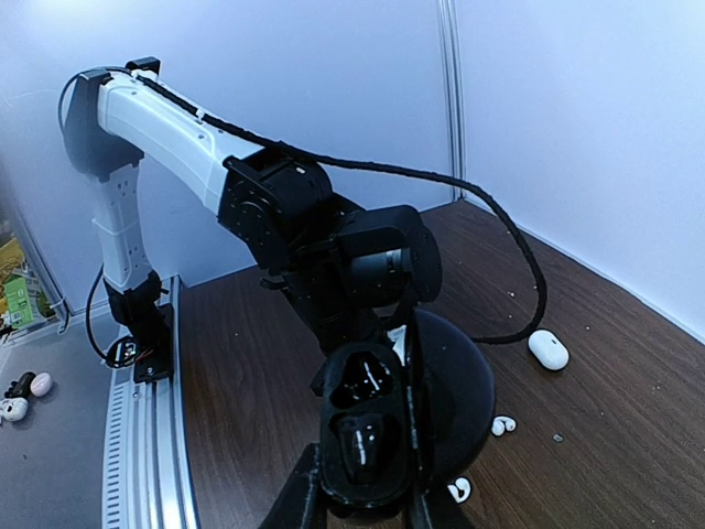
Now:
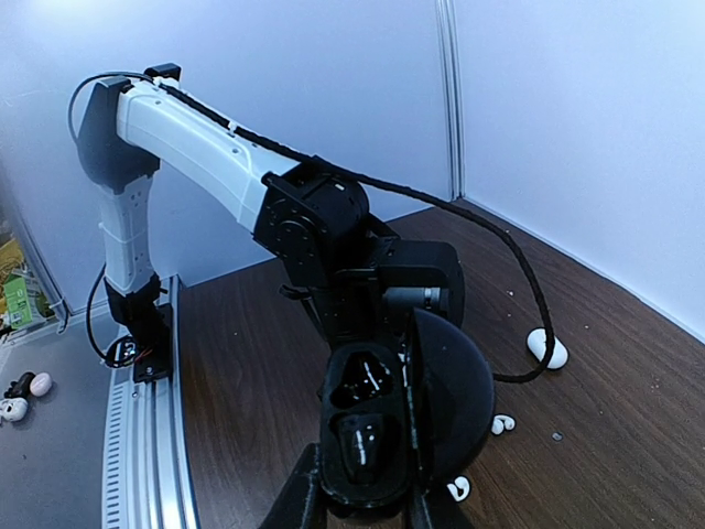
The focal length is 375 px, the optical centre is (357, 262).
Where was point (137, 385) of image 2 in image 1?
[137, 385]
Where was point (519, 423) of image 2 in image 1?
[520, 425]
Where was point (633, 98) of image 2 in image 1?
[635, 99]
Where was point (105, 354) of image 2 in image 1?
[105, 354]
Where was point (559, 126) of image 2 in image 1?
[560, 126]
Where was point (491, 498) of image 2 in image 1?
[492, 500]
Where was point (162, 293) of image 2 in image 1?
[163, 293]
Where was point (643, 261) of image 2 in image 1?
[644, 262]
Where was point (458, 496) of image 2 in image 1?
[459, 497]
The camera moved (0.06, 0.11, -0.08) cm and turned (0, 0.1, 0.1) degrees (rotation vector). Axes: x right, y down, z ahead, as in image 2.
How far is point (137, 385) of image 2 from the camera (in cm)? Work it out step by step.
Match in image 1: (137, 385)
Lens distortion: too large to triangulate
Depth: about 48.7 cm
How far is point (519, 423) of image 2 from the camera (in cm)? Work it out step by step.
Match in image 1: (520, 425)
Lens distortion: too large to triangulate
Depth: about 37.1 cm
